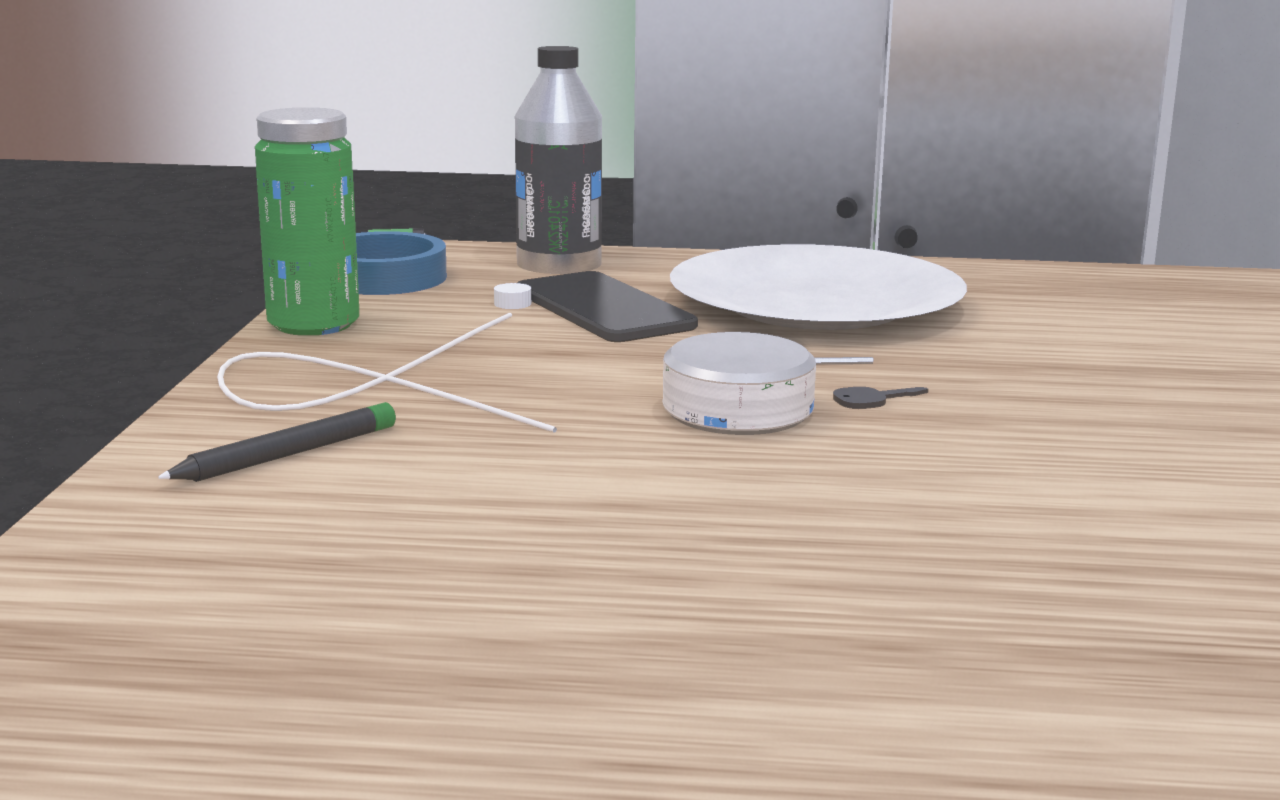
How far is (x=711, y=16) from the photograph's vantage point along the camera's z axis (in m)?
2.032

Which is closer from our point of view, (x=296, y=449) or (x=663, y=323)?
(x=296, y=449)

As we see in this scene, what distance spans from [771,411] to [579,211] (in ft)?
1.193

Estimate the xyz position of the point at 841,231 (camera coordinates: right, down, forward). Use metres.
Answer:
(0.263, -0.220, 2.056)

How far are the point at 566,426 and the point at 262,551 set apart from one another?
21.0cm

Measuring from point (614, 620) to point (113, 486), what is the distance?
28.4 centimetres

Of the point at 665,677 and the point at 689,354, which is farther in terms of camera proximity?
the point at 689,354

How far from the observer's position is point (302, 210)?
98.3cm

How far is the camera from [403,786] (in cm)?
53.0

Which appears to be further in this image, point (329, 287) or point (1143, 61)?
point (1143, 61)

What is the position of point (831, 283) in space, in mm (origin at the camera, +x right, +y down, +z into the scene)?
(139, -84, 1139)

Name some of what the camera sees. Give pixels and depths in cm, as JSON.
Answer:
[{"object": "bottle", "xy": [558, 170], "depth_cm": 114.5}]

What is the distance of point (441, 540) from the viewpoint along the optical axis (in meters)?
0.719

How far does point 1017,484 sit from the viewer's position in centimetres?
79.1

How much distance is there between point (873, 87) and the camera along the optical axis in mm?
1983

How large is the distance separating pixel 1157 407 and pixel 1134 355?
0.100m

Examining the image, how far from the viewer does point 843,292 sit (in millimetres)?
1116

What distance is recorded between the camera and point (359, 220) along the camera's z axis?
4900 mm
